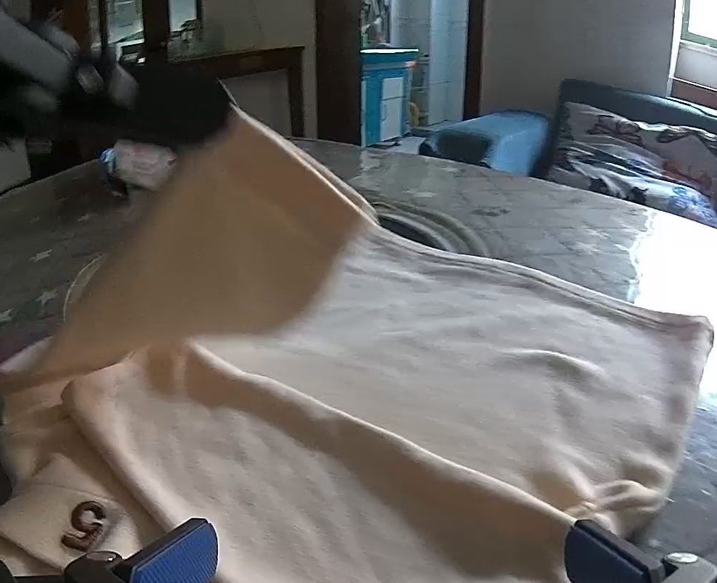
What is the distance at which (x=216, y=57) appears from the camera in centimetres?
219.3

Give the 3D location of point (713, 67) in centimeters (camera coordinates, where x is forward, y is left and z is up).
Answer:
(196.3, -159.1, 114.0)

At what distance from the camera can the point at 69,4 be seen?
321.1cm

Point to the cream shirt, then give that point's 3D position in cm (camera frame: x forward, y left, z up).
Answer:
(426, 415), at (23.5, -3.0, -5.5)

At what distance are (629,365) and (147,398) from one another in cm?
24.9

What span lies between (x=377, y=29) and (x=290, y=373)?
157.89 inches

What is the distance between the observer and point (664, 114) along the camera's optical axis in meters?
1.645

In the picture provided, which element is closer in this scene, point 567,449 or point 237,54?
point 567,449

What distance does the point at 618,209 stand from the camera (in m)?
0.522

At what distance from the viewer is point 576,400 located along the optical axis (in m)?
0.240

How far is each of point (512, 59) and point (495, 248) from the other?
6.204 ft

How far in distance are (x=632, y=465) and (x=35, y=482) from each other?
24.8 cm

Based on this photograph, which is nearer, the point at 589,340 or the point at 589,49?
the point at 589,340

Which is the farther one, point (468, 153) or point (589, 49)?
point (589, 49)

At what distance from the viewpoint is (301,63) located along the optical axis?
98.92 inches

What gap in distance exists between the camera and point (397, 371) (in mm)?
266

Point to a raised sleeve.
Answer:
(237, 233)

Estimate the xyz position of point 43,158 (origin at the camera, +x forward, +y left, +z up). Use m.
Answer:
(3.636, 2.446, 1.149)

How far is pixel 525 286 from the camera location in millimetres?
346
